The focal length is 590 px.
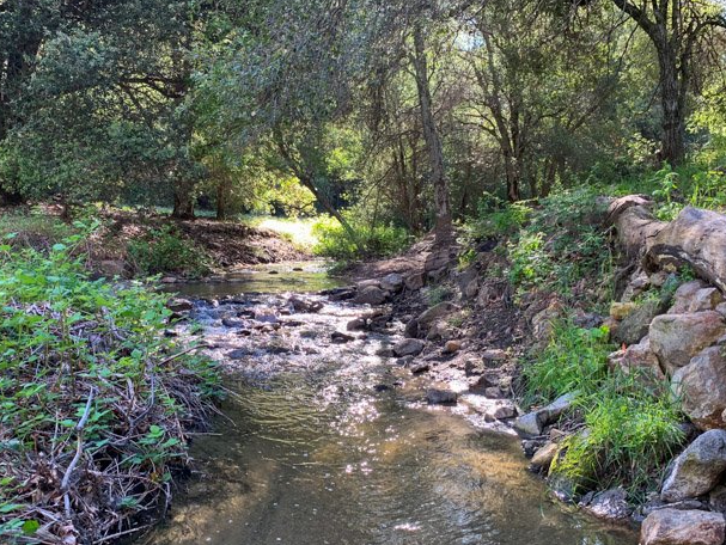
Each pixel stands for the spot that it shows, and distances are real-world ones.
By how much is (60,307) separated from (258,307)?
270 inches

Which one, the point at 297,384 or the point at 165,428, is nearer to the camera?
the point at 165,428

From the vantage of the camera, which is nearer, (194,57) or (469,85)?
(194,57)

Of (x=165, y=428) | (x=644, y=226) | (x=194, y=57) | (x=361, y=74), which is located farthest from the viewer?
(x=194, y=57)

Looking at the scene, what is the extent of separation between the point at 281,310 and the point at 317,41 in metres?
5.53

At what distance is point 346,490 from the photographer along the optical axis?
423cm

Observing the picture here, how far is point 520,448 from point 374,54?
489 centimetres

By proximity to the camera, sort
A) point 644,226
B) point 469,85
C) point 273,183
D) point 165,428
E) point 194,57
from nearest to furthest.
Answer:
point 165,428 → point 644,226 → point 194,57 → point 469,85 → point 273,183

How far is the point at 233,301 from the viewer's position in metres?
11.9

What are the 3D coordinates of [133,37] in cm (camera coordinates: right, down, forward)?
(-588, -600, 1512)

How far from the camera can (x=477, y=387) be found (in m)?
6.44

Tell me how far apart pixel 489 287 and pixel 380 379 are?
277cm

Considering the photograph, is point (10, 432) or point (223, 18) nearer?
point (10, 432)

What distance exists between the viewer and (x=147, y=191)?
15.7m

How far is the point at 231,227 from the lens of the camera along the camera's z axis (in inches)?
844

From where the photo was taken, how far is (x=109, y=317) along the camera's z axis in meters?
5.45

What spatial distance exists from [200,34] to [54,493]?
1427 cm

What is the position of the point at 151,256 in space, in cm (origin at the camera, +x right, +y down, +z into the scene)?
(-568, -43, 1568)

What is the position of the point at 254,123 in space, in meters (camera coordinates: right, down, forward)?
(-1.91, -2.59, 10.35)

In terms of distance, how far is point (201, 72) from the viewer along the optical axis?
13583 millimetres

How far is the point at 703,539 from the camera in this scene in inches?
129

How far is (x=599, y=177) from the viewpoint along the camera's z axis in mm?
14972

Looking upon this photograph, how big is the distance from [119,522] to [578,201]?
6.65 m
